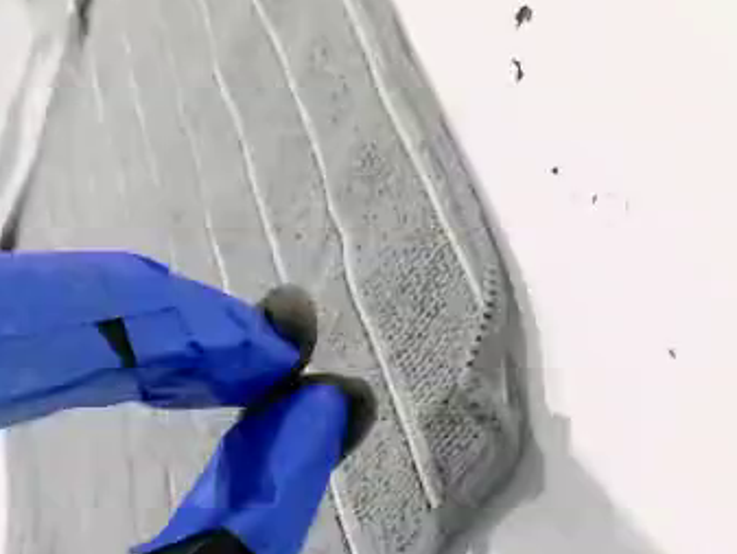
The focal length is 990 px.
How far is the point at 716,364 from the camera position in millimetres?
121

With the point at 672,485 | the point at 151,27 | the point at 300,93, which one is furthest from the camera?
the point at 151,27

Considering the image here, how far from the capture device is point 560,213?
0.487 feet

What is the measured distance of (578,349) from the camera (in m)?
0.141

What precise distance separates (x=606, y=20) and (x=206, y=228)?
0.481 ft

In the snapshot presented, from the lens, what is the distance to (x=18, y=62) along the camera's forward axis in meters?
0.554

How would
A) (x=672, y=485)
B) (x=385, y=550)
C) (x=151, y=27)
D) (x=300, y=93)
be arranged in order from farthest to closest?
1. (x=151, y=27)
2. (x=300, y=93)
3. (x=385, y=550)
4. (x=672, y=485)

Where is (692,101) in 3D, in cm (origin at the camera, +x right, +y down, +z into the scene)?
(4.3, -2.3, 13.0)

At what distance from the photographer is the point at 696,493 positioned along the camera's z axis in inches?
4.73

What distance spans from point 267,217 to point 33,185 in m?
0.274

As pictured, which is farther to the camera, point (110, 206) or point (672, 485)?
point (110, 206)

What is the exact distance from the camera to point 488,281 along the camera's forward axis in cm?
15.8

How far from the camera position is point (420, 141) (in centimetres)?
18.3

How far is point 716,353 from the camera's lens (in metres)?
0.121

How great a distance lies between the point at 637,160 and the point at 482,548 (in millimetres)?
63

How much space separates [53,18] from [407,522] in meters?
0.394

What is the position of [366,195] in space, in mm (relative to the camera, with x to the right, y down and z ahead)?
(0, -16, 195)

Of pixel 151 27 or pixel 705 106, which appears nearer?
pixel 705 106

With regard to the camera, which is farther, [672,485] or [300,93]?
[300,93]

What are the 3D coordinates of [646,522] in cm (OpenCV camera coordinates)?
(3.6, 3.2, 12.6)

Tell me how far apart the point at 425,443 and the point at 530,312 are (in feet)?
0.100

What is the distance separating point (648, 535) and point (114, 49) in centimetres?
30.7

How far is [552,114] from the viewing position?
154 mm
